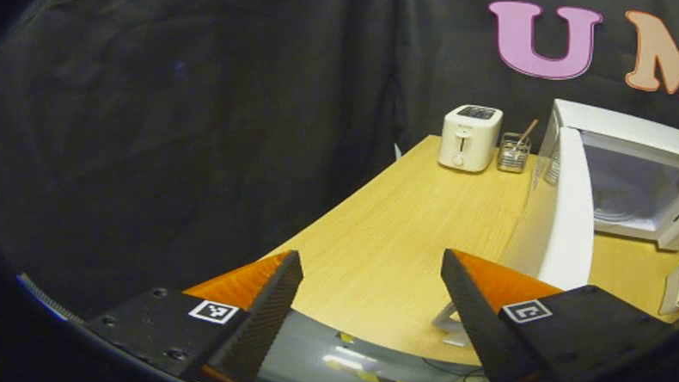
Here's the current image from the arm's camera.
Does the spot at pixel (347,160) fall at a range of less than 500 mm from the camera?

No

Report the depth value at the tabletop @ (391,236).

464 mm

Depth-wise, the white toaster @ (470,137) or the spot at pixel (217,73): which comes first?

The spot at pixel (217,73)

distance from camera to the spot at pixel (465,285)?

108 mm

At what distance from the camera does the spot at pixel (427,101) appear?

776 mm

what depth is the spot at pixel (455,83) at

693 mm

